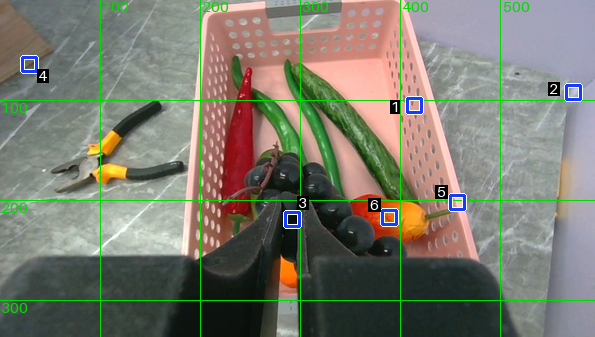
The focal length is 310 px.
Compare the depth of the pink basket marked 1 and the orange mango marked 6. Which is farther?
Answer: the pink basket
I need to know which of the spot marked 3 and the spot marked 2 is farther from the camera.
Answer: the spot marked 2
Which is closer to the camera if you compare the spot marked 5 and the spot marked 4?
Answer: the spot marked 5
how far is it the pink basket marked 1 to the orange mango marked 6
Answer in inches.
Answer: 4.7 in
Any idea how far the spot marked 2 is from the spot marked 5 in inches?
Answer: 11.1 in
